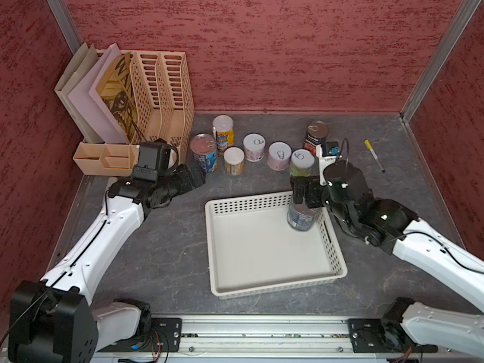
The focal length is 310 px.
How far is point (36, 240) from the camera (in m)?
0.856
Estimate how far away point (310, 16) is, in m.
0.953
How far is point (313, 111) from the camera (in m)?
1.266
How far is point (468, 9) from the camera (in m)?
0.918
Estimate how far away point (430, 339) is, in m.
0.593
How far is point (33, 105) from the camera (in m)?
0.836
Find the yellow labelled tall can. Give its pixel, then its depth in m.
(222, 125), 1.013 m
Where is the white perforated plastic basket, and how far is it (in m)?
(254, 247), 0.901 m
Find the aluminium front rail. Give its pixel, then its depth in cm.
(198, 335), 76.8 cm
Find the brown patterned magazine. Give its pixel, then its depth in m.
(115, 88), 0.984 m
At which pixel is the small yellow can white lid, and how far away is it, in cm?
(234, 157), 101.3 cm
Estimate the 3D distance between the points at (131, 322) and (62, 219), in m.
0.520
